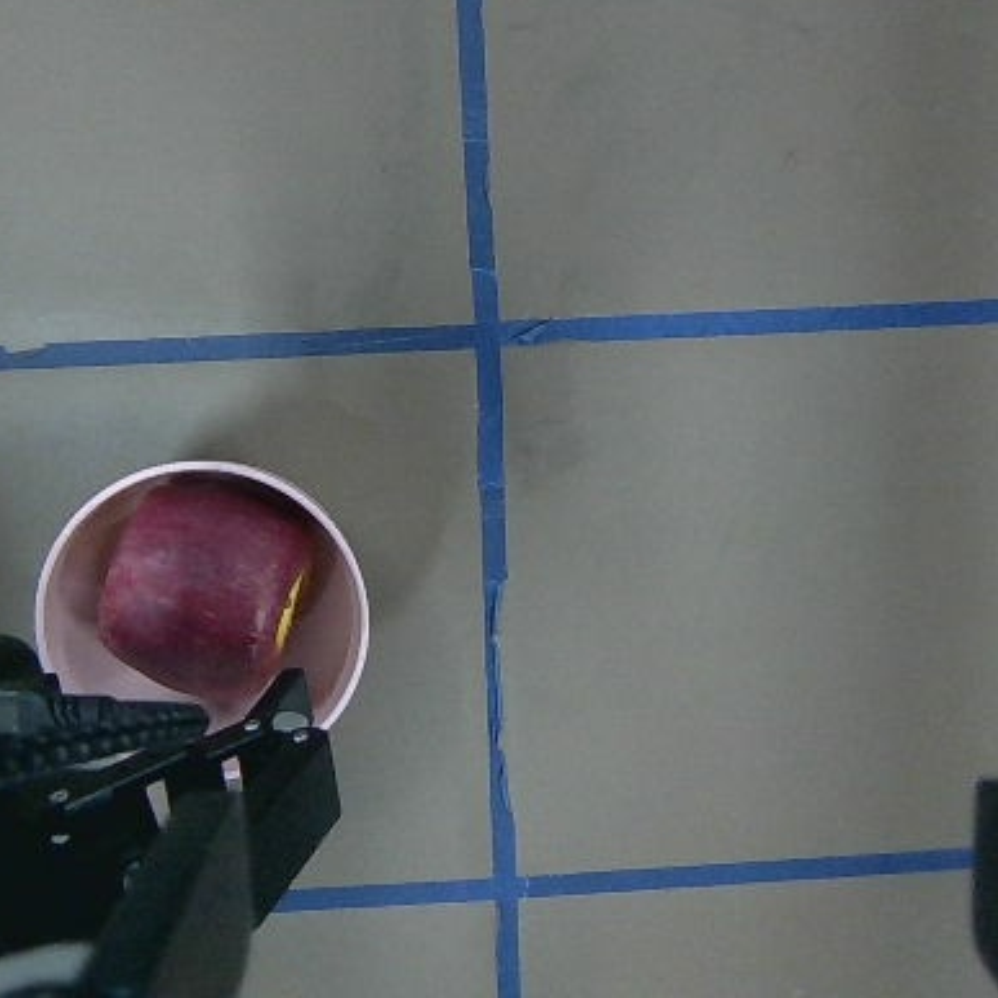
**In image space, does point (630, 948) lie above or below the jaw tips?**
below

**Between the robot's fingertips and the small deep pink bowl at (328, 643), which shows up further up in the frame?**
the small deep pink bowl at (328, 643)

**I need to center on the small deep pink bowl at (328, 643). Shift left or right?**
left

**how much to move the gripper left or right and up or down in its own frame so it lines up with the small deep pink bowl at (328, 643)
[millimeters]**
left: 83, down: 68

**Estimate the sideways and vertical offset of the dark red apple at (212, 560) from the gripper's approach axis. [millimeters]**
left: 119, down: 31

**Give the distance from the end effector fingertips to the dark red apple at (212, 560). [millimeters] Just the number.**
280

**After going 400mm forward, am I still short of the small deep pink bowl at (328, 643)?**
no

